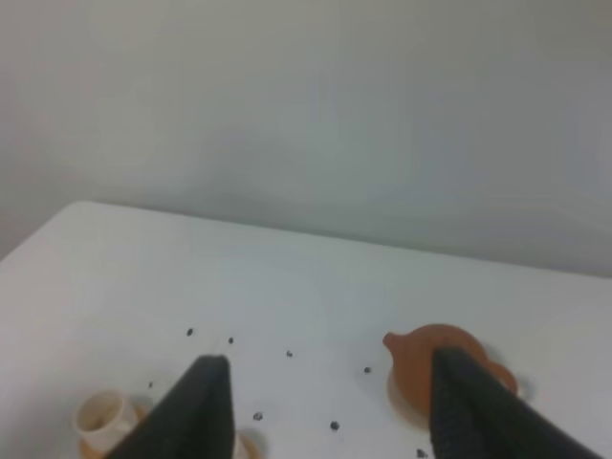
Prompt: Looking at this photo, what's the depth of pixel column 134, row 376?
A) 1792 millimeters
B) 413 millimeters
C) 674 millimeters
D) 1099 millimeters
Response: C

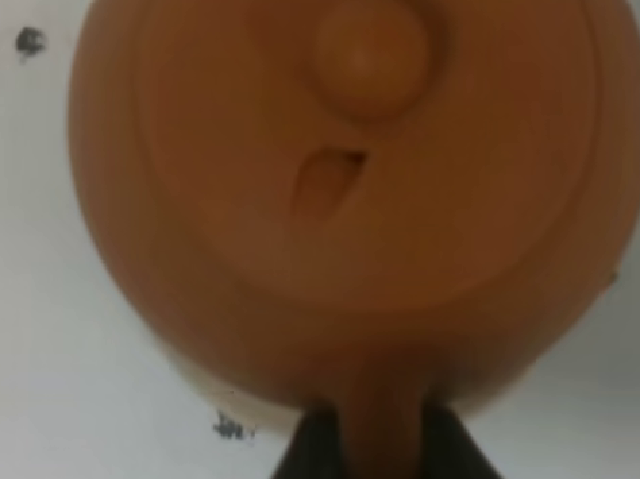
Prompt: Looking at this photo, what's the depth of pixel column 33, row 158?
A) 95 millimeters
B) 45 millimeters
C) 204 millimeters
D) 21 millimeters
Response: C

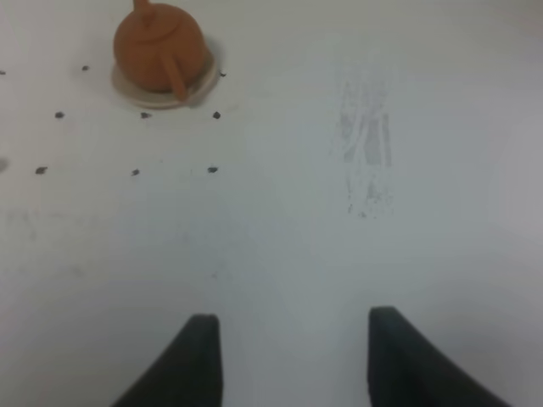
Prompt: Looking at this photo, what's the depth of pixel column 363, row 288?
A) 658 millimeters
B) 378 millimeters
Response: B

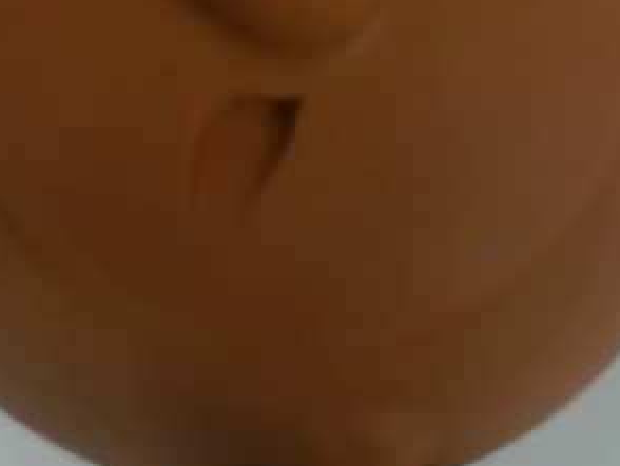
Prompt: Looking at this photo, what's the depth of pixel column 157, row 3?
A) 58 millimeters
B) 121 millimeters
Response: B

